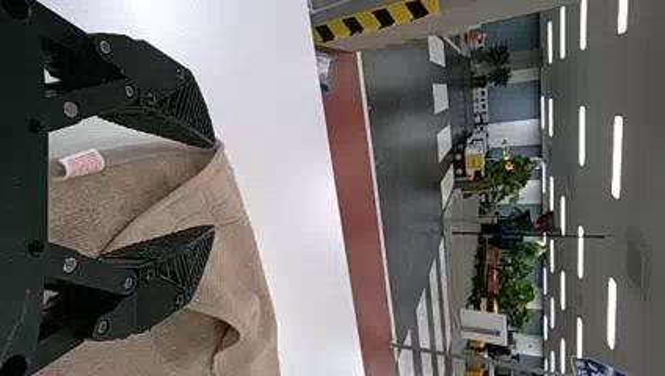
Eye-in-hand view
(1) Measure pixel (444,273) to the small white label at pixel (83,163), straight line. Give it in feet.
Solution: 21.7
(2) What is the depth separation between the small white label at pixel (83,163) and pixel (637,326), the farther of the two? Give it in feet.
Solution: 14.2
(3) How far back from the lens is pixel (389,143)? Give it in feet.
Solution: 12.1
